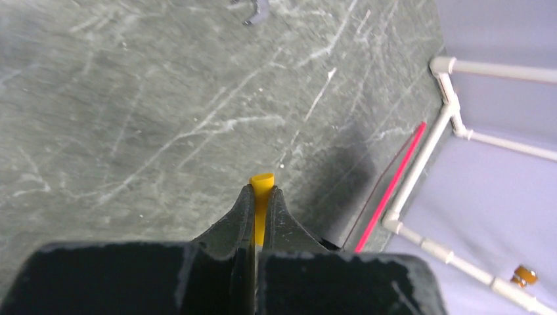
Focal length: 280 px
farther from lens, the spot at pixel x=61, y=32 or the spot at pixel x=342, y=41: the spot at pixel x=342, y=41
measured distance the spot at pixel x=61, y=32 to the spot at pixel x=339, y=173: 46.0 centimeters
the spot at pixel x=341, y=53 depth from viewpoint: 44.3 centimeters
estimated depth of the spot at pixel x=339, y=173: 55.3 centimeters
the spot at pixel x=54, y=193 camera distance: 25.9 centimeters
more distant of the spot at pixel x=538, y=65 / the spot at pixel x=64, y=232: the spot at pixel x=538, y=65
